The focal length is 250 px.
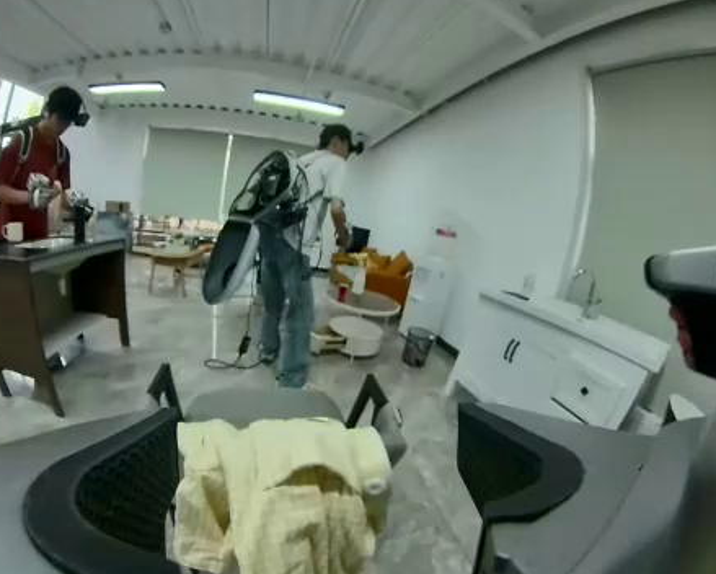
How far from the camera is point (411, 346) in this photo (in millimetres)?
1907

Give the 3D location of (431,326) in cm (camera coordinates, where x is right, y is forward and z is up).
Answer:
(69.7, 231.5, -37.4)

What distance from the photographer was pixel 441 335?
94.74 inches

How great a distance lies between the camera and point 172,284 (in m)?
2.403

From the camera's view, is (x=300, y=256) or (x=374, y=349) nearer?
(x=300, y=256)

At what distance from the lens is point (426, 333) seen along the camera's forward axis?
1.947 metres

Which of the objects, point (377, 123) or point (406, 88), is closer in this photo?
point (406, 88)

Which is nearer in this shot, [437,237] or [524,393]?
[524,393]

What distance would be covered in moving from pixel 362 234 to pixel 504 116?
2784 mm

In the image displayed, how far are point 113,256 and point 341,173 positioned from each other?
55.65 inches

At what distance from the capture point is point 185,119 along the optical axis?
3100 millimetres

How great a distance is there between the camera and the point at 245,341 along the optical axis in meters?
1.452

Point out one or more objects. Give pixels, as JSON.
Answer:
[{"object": "garment", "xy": [282, 511]}, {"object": "seat", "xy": [266, 403]}]

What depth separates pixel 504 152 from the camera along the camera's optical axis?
1817 millimetres

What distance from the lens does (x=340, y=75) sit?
2406mm

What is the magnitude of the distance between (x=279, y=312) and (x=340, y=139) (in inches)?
43.13

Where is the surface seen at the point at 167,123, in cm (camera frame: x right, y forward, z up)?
(-313.4, 299.9, 286.1)

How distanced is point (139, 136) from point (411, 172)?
14.868ft
